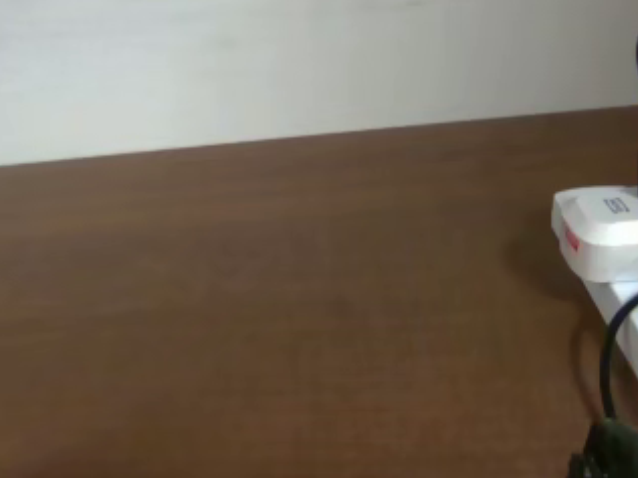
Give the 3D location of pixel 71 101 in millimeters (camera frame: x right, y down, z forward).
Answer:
(-235, -130, 600)

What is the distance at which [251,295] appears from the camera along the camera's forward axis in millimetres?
418

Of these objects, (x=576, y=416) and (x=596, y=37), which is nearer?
(x=576, y=416)

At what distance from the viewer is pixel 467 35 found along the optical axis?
57.8cm

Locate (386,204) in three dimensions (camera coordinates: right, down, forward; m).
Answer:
(0.050, -0.027, 0.501)

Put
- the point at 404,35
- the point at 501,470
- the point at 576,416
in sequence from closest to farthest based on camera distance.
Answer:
1. the point at 501,470
2. the point at 576,416
3. the point at 404,35

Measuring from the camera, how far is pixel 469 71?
59.5 centimetres

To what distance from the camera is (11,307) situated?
42.9 centimetres

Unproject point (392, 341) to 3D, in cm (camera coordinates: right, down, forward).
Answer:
(4.0, 5.6, 37.0)

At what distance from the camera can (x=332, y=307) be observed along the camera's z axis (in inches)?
15.77

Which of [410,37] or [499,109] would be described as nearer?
[410,37]

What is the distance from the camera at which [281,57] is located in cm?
58.3

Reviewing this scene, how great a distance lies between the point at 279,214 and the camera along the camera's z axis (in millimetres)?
504

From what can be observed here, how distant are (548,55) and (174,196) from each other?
1.153 ft

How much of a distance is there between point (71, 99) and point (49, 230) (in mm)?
152

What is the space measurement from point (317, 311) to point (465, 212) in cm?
15.0

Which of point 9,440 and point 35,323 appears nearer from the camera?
point 9,440

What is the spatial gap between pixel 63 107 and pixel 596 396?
1.666 feet

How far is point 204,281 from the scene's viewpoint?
0.43 meters

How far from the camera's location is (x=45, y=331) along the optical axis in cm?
40.4

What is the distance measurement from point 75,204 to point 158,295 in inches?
6.83

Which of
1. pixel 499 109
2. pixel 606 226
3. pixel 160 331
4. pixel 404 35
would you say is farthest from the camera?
pixel 499 109

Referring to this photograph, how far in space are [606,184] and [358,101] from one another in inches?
8.84
